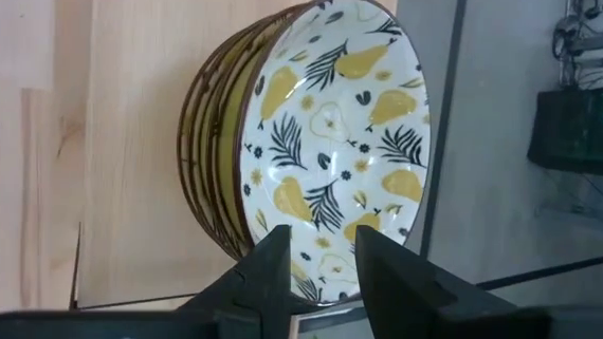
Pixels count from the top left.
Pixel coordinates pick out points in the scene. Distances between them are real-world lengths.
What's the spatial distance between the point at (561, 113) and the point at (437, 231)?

I get 1.10 m.

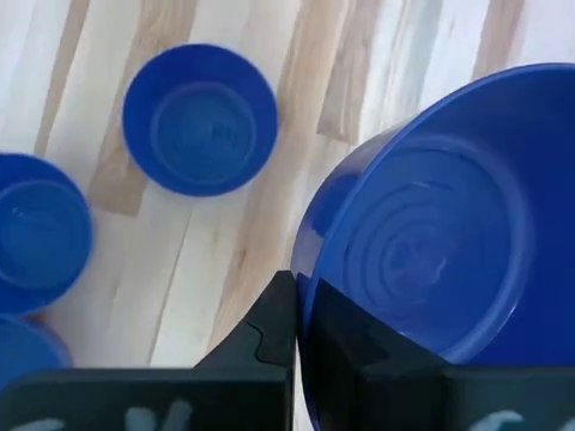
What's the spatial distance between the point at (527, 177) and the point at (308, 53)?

I get 0.26 m.

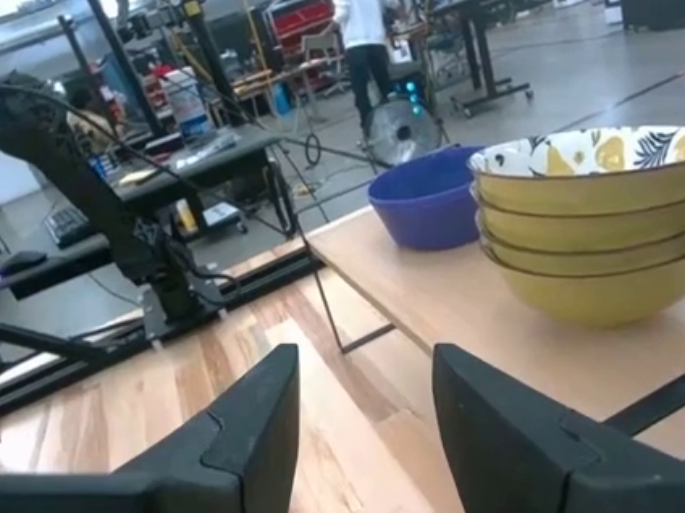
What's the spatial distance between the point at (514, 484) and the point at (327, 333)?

I get 0.59 m.

